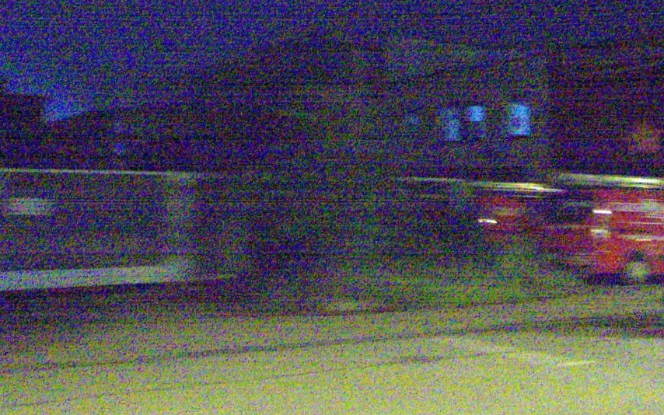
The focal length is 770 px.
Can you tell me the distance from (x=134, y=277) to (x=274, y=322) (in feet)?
16.0

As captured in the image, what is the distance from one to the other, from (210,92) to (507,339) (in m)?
43.5

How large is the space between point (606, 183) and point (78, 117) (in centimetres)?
3046

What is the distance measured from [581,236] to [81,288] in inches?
397

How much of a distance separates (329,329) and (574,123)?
2290cm

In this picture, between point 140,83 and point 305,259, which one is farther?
point 140,83

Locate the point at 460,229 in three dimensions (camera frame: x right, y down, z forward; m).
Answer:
(2.46, 0.42, 15.34)

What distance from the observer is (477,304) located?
11165mm

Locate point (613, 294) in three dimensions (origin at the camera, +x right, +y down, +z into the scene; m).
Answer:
(4.39, 1.32, 12.68)

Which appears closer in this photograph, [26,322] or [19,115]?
[26,322]

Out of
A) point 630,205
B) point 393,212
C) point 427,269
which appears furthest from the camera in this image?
point 630,205

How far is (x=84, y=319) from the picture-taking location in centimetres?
863

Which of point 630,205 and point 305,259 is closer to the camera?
point 305,259

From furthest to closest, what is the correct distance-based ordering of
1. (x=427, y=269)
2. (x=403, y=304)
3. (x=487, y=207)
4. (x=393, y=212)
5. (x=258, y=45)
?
(x=258, y=45) → (x=487, y=207) → (x=393, y=212) → (x=427, y=269) → (x=403, y=304)

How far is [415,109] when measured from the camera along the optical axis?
36456 millimetres

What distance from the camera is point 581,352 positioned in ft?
25.8

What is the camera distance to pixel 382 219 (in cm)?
1351

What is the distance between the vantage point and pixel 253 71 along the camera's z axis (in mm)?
45642

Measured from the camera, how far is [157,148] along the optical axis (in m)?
66.5

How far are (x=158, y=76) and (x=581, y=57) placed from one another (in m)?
36.0

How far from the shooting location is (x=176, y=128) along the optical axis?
2153 inches

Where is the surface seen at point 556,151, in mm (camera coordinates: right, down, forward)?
(8345, -2062, 30096)

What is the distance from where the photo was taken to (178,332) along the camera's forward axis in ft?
26.8
